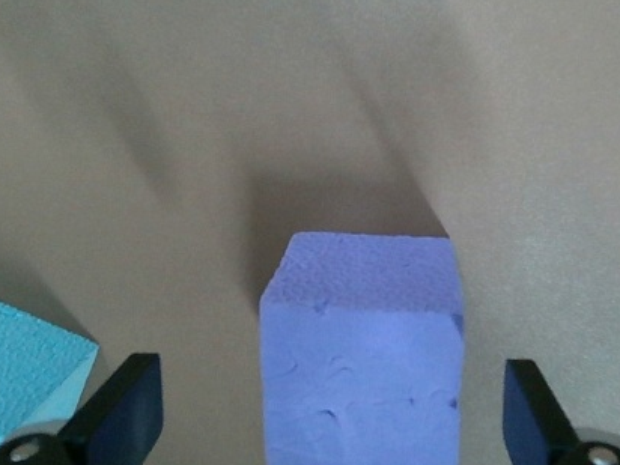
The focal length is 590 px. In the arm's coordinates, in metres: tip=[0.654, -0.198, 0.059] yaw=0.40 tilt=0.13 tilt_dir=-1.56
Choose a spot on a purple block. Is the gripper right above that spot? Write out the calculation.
Purple block: pixel (360, 312)
Where the gripper would land: (336, 378)
Offset right in the image ≈ 0.008 m
Offset up in the image ≈ 0.022 m
Image right, in the arm's axes = (cos(yaw), sin(yaw)) = (cos(0.40), sin(0.40)) = (0.921, 0.389)
Image up, in the arm's axes = (-sin(yaw), cos(yaw)) = (-0.389, 0.921)
Move = offset right × image right + offset up × image up = 0.008 × (0.921, 0.389) + 0.022 × (-0.389, 0.921) = (-0.001, 0.023) m
New position = tip + move = (0.654, -0.198) + (-0.001, 0.023) = (0.653, -0.175) m
Distance to move = √((-0.001)² + 0.023²) = 0.023 m
Lined up (within 0.02 m)? 0.023 ≥ 0.02, so no
